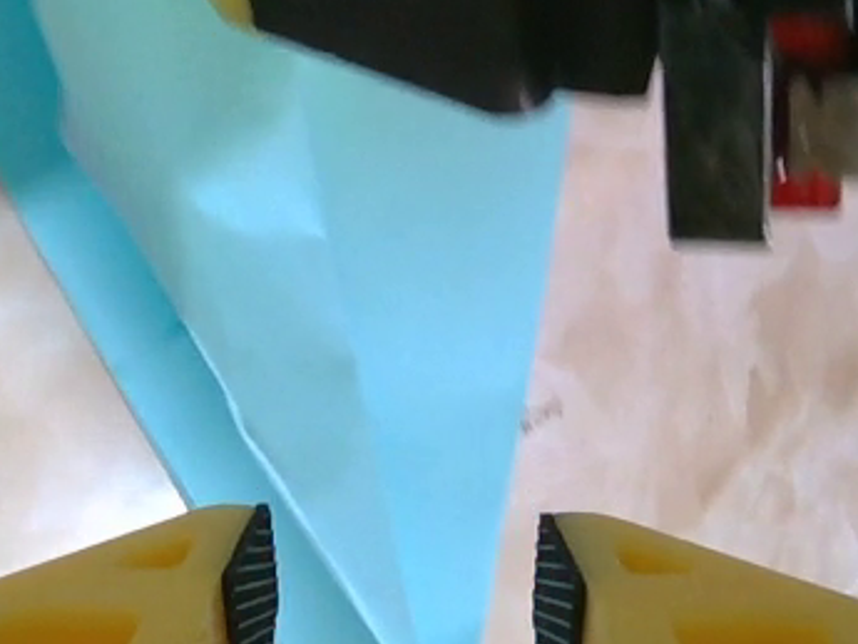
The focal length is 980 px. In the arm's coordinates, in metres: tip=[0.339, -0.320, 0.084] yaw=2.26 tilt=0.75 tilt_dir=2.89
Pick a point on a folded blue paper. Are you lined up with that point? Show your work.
Folded blue paper: at (341, 317)
Spot straight below the gripper: (137, 412)
Offset right in the picture ≈ 0.035 m
Offset up in the picture ≈ 0.011 m
Picture right, in the arm's axes = (cos(yaw), sin(yaw)) = (cos(2.26), sin(2.26)) = (-0.636, 0.772)
Picture up, in the arm's axes = (-sin(yaw), cos(yaw)) = (-0.772, -0.636)
Move = offset right × picture right + offset up × picture up = 0.035 × (-0.636, 0.772) + 0.011 × (-0.772, -0.636) = (-0.031, 0.020) m
Goal = tip + move = (0.339, -0.320) + (-0.031, 0.020) = (0.308, -0.300) m
Distance to move = √((-0.031)² + 0.020²) = 0.037 m
Lined up (within 0.02 m)? 0.037 ≥ 0.02, so no
